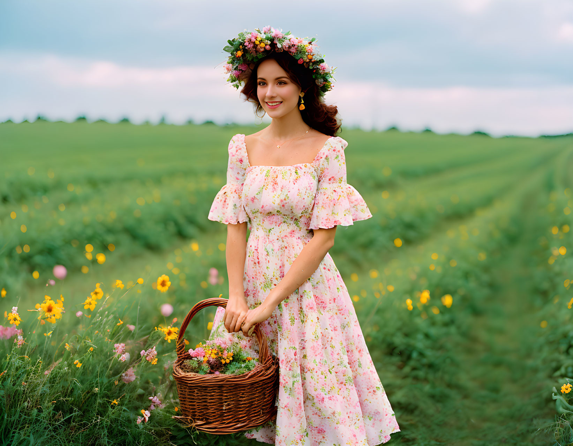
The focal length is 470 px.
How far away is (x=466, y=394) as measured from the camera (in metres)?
3.79

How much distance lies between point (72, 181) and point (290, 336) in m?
7.09

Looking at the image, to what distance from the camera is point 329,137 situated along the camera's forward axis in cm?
256

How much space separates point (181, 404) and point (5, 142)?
13.1 m

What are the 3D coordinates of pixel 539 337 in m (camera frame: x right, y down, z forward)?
(2.31, 1.05, 4.26)

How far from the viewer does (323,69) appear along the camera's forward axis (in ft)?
8.27

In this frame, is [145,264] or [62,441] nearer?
[62,441]

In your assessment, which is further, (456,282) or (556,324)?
(456,282)

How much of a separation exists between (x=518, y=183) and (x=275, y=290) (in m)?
14.7

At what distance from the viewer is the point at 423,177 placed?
15.9 metres

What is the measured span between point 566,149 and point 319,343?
24.1m

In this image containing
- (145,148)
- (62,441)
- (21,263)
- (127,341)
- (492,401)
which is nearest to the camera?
(62,441)

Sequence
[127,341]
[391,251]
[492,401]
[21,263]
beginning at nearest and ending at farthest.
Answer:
[127,341] < [492,401] < [21,263] < [391,251]

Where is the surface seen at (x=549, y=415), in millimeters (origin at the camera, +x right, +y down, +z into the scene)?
(1822, 1331, 3232)

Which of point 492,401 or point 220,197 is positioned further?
point 492,401

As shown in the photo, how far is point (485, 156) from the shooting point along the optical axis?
2298 centimetres

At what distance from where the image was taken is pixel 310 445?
8.05ft

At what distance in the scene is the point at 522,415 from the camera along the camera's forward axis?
3398 millimetres

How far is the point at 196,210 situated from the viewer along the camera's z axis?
23.9 feet

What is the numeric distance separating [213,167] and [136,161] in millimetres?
2145

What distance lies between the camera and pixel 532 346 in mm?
4246

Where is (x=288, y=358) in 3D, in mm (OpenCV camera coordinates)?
(11, 686, 2373)

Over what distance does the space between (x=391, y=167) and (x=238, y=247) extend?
1246 cm
